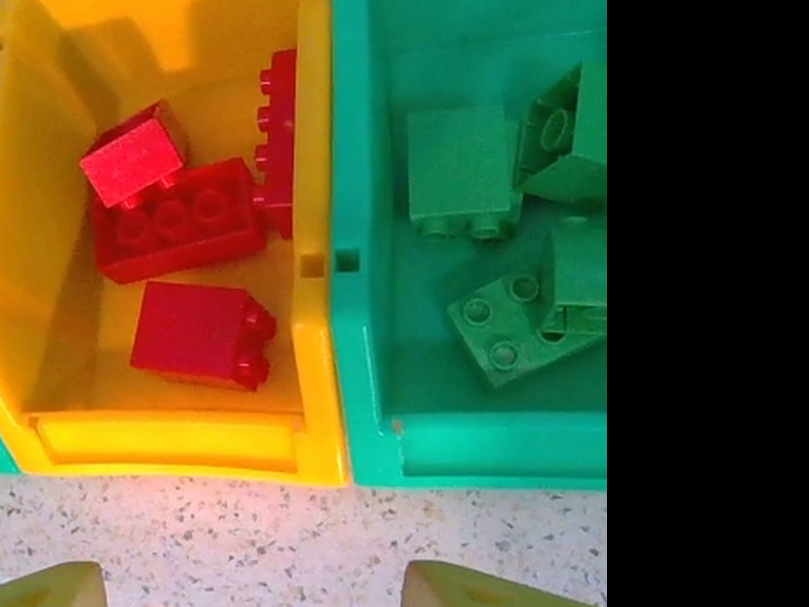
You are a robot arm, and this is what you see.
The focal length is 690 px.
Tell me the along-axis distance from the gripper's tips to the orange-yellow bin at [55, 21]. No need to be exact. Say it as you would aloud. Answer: Eight inches
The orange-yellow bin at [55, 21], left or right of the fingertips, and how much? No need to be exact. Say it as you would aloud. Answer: Left: three inches
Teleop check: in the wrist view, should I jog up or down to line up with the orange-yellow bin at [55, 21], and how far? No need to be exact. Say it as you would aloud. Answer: Up: three inches
